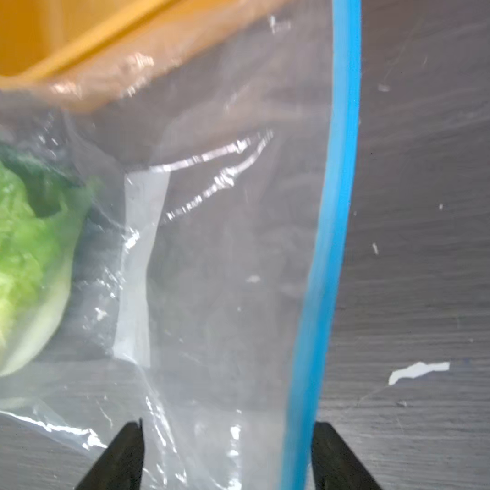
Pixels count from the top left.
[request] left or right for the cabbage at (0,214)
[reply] That's left.
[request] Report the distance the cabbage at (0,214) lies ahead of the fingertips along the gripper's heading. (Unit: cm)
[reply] Still 10.9 centimetres.
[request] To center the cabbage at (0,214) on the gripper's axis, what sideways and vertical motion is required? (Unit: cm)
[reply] It's 13.9 centimetres left and 3.1 centimetres up.
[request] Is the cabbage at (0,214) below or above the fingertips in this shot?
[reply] In the shot, the cabbage at (0,214) is above the fingertips.
